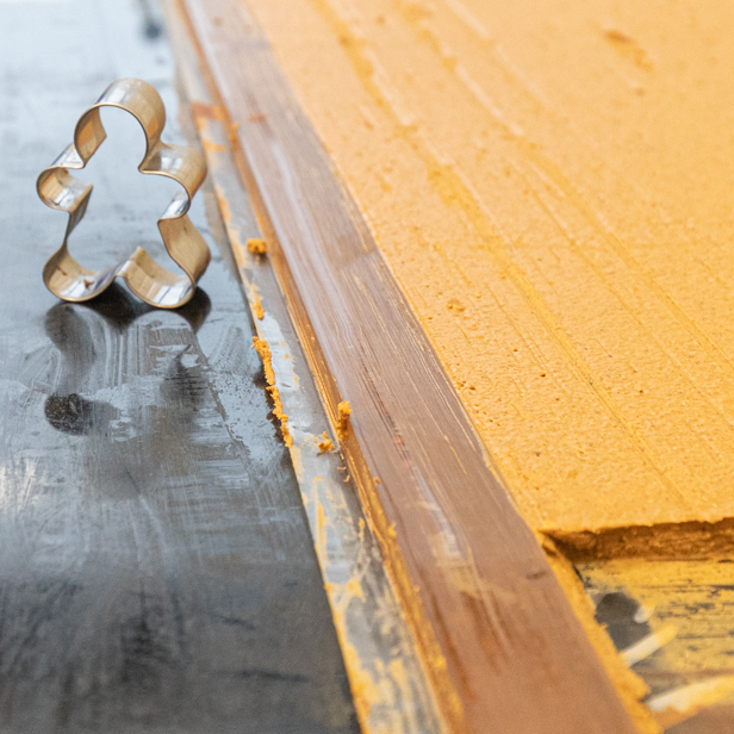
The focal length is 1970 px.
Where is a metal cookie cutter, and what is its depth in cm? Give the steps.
Location: (170, 221)
Opposite edges: (120, 81), (136, 298)
Size in the image = sqrt((136 - 120)^2 + (298 - 81)^2) = 218 px
Physical size: about 8.0 cm
Distance = focal length * physical size / size in the image = 1970 * 8.0 / 218 = 72.3 cm
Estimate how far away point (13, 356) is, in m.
0.692
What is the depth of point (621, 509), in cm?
61.2
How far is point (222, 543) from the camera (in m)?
0.603
